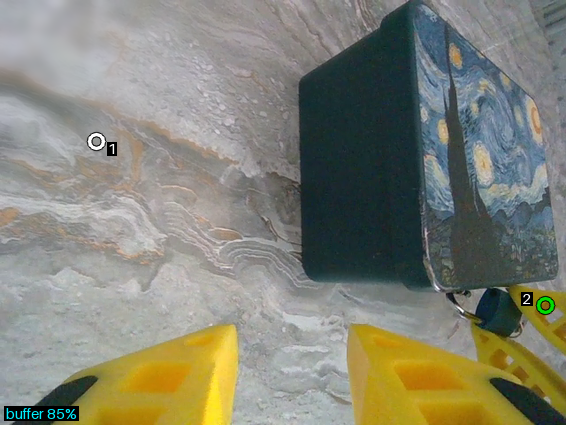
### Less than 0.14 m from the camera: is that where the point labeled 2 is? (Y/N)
N

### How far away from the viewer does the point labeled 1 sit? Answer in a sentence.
The distance from the camera to the point labeled 1 is 0.132 m.

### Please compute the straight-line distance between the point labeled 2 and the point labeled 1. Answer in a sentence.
Going straight from the point labeled 2 to the point labeled 1 covers 0.226 m.

